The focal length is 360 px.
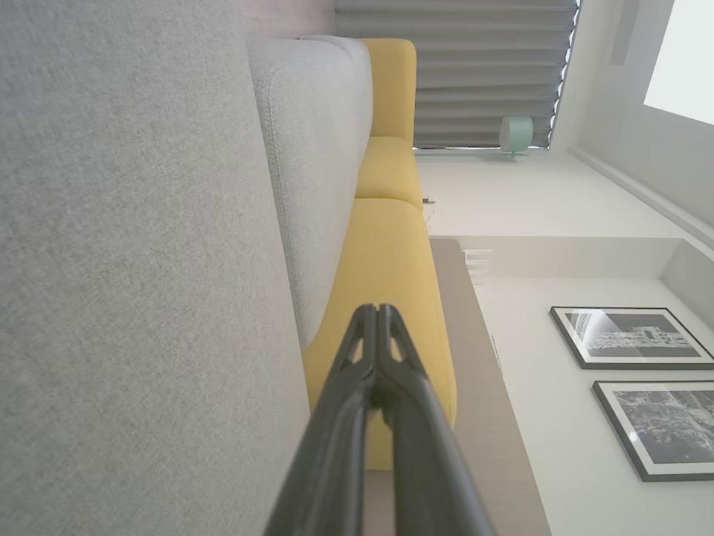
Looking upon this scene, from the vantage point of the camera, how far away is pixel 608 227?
2.096 meters

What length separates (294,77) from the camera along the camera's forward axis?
0.614m

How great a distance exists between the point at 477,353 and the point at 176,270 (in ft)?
4.078

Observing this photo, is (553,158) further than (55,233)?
Yes

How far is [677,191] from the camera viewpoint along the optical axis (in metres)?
2.288

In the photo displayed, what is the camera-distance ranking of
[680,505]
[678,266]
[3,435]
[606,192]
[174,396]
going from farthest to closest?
[606,192] > [678,266] > [680,505] > [174,396] > [3,435]

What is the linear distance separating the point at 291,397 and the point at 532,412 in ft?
4.069

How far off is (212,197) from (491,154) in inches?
147.20

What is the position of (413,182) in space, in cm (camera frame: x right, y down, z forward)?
(30.5, -45.4, 195.3)

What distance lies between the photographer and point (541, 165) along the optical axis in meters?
3.216

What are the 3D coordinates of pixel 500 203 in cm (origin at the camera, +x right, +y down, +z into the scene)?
(97.9, -44.0, 246.1)

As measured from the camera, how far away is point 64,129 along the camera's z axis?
143 millimetres

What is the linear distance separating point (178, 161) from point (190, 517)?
21.9 cm

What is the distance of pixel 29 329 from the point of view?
12.9 cm

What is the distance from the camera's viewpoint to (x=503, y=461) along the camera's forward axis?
0.926m

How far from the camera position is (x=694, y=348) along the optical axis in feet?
5.083

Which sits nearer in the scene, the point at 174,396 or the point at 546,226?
the point at 174,396

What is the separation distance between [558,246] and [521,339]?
0.689 metres

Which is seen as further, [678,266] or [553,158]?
[553,158]

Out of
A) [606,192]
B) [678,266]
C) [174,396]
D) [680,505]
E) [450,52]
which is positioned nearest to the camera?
[174,396]

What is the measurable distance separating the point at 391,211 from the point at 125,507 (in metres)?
1.491

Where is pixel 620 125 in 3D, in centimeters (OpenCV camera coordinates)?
(219.4, -119.2, 291.6)

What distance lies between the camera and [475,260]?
2129 mm
